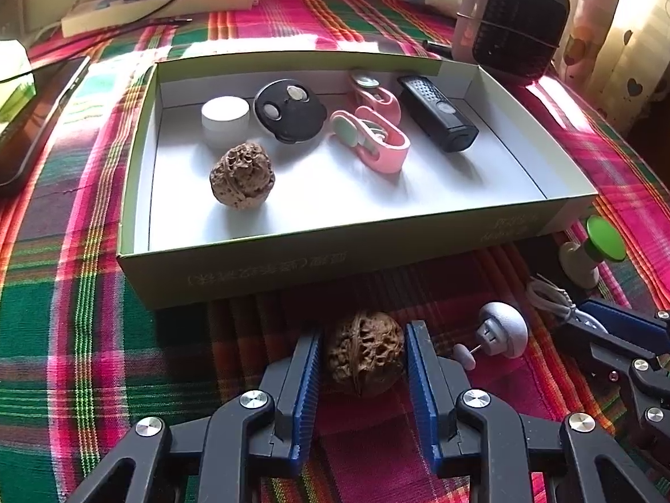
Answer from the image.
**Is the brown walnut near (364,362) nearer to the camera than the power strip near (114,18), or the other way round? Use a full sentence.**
Comparing how far the power strip near (114,18) and the brown walnut near (364,362) are from the camera, the nearer is the brown walnut.

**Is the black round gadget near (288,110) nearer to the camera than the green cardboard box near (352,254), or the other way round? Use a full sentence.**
Comparing how far the green cardboard box near (352,254) and the black round gadget near (288,110) are from the camera, the nearer is the green cardboard box.

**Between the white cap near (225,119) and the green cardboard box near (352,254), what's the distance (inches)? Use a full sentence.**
Between the white cap near (225,119) and the green cardboard box near (352,254), the distance is 4.0 inches.

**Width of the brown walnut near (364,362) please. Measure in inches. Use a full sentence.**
The brown walnut near (364,362) has a width of 1.0 inches.

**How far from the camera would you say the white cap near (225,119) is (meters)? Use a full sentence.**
Relative to the camera, the white cap near (225,119) sits at a depth of 0.167 meters.

